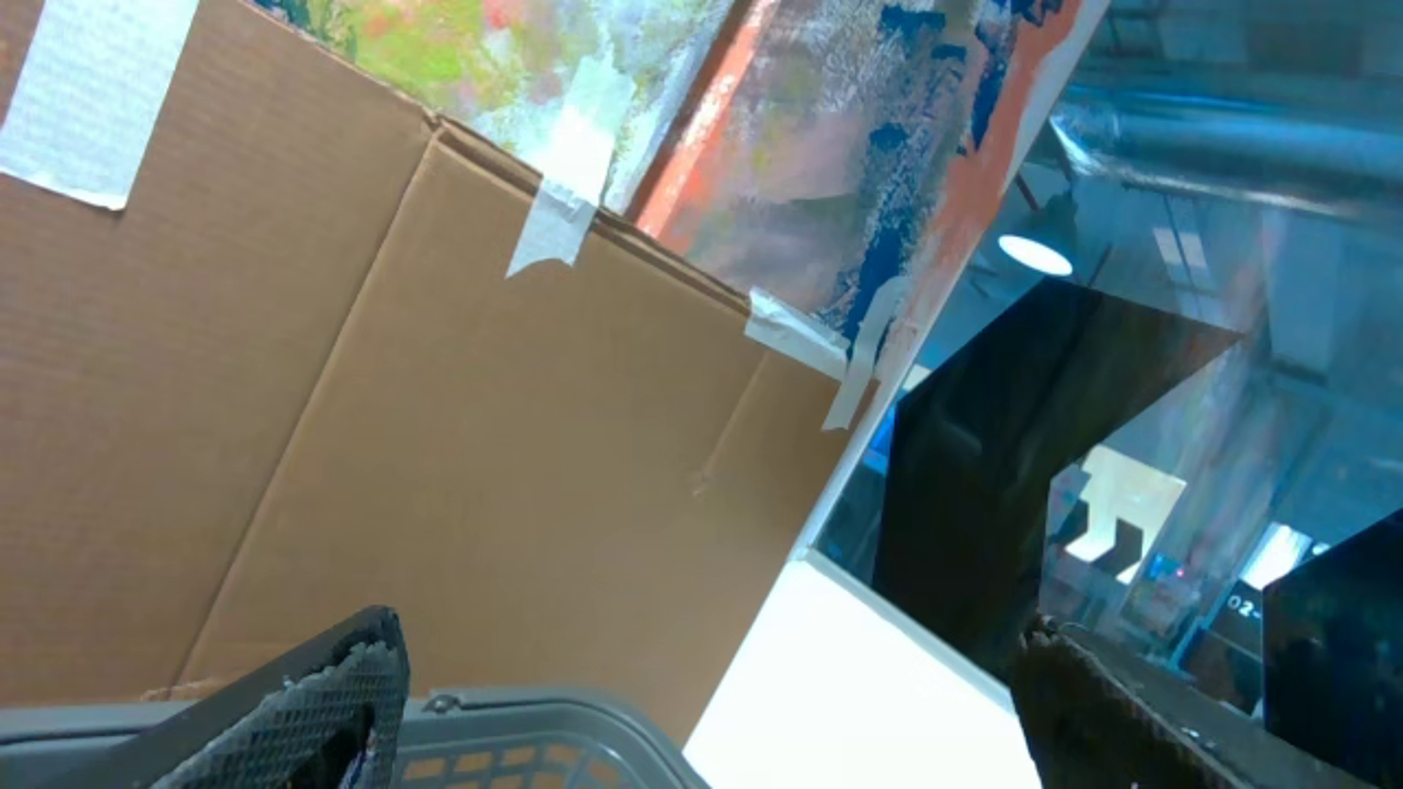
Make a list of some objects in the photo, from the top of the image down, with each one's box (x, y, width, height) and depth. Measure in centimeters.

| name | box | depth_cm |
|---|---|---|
| brown cardboard box | [0, 0, 846, 736] | 43.7 |
| colorful abstract painting | [252, 0, 478, 210] | 45.4 |
| colorful abstract painting | [640, 0, 467, 340] | 66.9 |
| silver duct pipe | [1050, 85, 353, 143] | 75.7 |
| gray plastic basket | [0, 688, 706, 101] | 49.1 |

